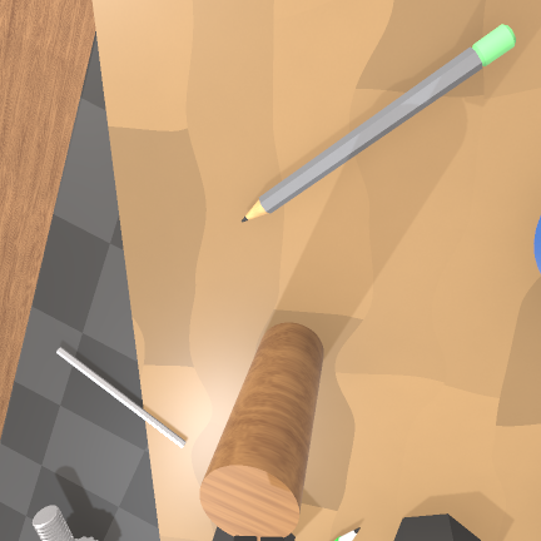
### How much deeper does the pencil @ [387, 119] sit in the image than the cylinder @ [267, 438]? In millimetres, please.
approximately 26 mm

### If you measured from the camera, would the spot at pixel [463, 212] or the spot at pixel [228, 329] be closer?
the spot at pixel [463, 212]

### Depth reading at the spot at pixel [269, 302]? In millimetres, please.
approximately 202 mm

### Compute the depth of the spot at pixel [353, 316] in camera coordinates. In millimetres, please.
approximately 196 mm

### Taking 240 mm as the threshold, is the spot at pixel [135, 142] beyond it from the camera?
no

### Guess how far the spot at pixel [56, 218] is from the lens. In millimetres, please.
approximately 208 mm

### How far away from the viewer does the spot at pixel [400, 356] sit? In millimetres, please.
approximately 199 mm

